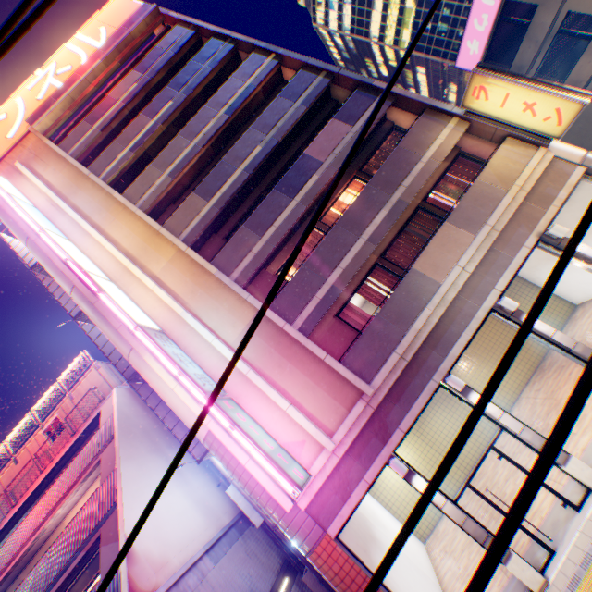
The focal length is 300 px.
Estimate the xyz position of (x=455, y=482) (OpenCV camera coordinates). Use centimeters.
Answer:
(758, 885, 1405)

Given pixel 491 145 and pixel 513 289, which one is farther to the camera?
pixel 513 289

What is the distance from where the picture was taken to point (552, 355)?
45.8ft

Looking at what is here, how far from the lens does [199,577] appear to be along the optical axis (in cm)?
1011

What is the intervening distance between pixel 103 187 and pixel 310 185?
1005 cm

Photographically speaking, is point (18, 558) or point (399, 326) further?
point (18, 558)

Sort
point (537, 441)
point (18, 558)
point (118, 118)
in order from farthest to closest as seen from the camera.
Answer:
point (118, 118)
point (18, 558)
point (537, 441)

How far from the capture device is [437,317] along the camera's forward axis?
9.29 meters

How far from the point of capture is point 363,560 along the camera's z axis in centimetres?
838

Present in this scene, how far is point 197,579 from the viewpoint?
32.8 ft

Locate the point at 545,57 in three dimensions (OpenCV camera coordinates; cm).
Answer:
(1423, -1359, 1689)

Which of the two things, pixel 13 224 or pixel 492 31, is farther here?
pixel 492 31

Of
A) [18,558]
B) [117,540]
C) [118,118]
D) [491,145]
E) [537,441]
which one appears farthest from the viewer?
[118,118]

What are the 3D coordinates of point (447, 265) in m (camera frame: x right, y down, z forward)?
(4.92, -0.98, 9.63)

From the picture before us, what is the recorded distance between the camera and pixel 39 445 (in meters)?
18.0

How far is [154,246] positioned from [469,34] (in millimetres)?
21486

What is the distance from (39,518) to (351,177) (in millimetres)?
21319

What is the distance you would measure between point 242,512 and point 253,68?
21926 mm

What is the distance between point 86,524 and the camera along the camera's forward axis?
11398 mm

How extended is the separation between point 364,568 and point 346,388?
463cm

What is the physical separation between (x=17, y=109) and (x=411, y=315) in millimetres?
25583

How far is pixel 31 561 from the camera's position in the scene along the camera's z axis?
1415 cm

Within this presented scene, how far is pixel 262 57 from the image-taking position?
14.7 m
